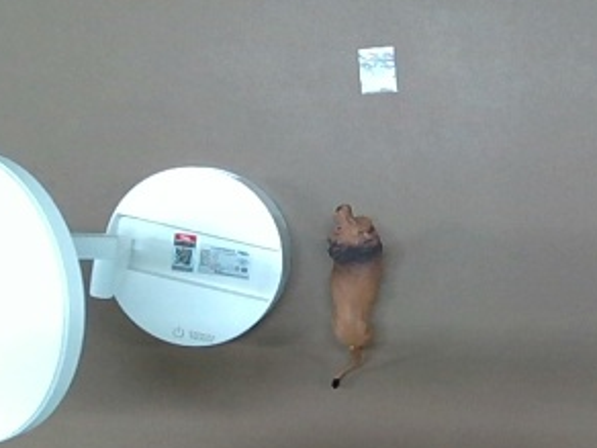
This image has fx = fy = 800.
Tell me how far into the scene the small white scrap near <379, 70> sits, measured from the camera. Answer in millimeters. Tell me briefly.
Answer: The distance between the lens and the small white scrap near <379, 70> is 539 mm.
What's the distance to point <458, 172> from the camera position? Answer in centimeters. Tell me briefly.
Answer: Point <458, 172> lies at roughly 53.4 cm from the camera.
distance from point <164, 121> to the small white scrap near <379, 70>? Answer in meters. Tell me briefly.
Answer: The distance from point <164, 121> to the small white scrap near <379, 70> is 0.150 m.
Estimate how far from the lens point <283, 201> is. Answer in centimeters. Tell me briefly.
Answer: Point <283, 201> sits 55.3 cm from the camera.
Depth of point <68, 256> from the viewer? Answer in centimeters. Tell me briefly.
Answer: Relative to the camera, point <68, 256> sits at a depth of 31.3 cm.
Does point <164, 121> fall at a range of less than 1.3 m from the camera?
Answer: Yes.
